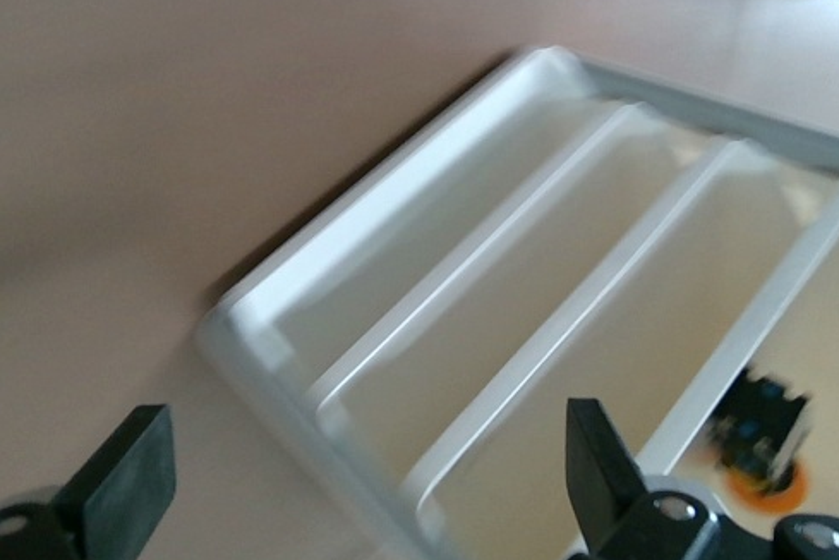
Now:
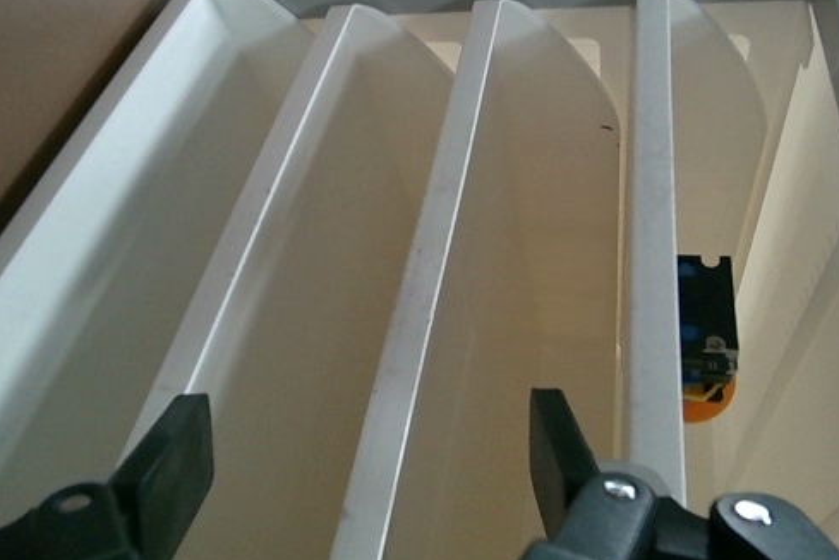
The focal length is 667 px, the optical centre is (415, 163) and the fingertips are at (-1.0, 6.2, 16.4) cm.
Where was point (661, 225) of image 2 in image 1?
[744, 345]
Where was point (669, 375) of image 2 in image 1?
[684, 437]
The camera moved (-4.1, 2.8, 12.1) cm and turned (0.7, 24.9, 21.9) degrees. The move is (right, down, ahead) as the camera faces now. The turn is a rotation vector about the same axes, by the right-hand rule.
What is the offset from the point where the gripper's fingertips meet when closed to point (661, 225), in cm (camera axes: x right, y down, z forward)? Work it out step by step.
Same point in image 1: (744, 345)
Lens distortion: small
With the camera's turn undone = (744, 345) rotated by (-0.7, -24.9, -21.9) degrees = (476, 263)
Parallax in x = 476 − 661 = -185 px
Pixels from centre = 476 − 415 = 61 px
Depth = (focal length × move right − pixels from centre × move ahead) ÷ parallax = (667 × (-4.1) − 61 × 12.1) ÷ (-185) = (-2734.7 − 738.1) ÷ (-185) = -3472.8 ÷ (-185) = 18.8 cm
Right of the camera = (x − centre x) × depth ÷ focal length = (661 − 415) × 18.8 ÷ 667 = 6.9 cm
Down from the camera = (y − centre y) × depth ÷ focal length = (225 − 163) × 18.8 ÷ 667 = 1.7 cm
From the fingertips = (right, down, depth) − fingertips = (6.9, 1.7, 18.8) − (-1.0, 6.2, 16.4) = (7.9, -4.5, 2.4) cm
Would the fingertips close on that exact spot? no
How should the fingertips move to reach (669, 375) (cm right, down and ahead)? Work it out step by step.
Same point in image 1: (684, 437)
Lens distortion: small
With the camera's turn undone = (684, 437) rotated by (-0.7, -24.9, -21.9) degrees = (463, 362)
Parallax in x = 463 − 669 = -206 px
Pixels from centre = 463 − 415 = 48 px
Depth = (focal length × move right − pixels from centre × move ahead) ÷ parallax = (667 × (-4.1) − 48 × 12.1) ÷ (-206) = (-2734.7 − 580.8) ÷ (-206) = -3315.5 ÷ (-206) = 16.1 cm
Right of the camera = (x − centre x) × depth ÷ focal length = (669 − 415) × 16.1 ÷ 667 = 6.1 cm
Down from the camera = (y − centre y) × depth ÷ focal length = (375 − 163) × 16.1 ÷ 667 = 5.1 cm
From the fingertips = (right, down, depth) − fingertips = (6.1, 5.1, 16.1) − (-1.0, 6.2, 16.4) = (7.1, -1.1, -0.3) cm
Would the fingertips close on that exact spot? no
